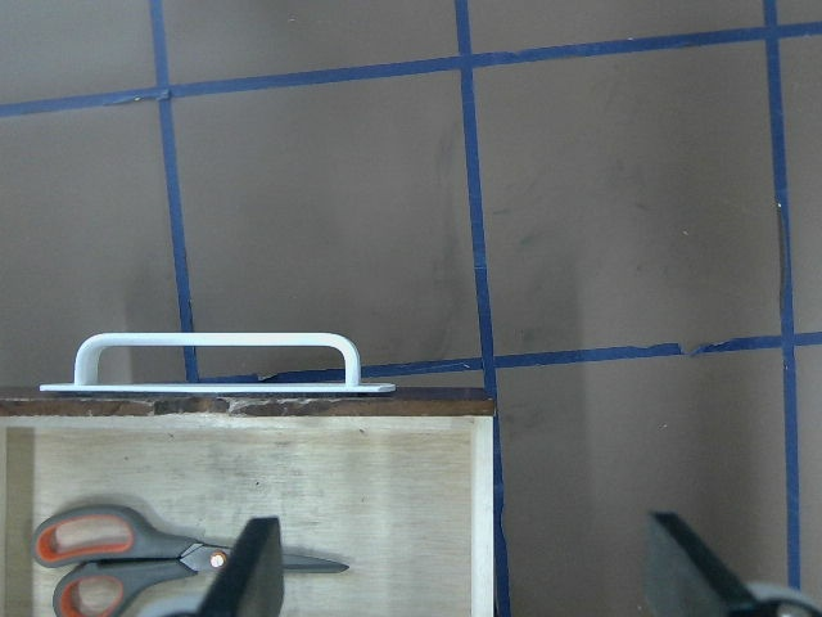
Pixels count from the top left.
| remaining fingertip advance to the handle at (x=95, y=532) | 8 in |
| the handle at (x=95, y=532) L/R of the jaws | Left |
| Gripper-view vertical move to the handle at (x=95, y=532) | Down |
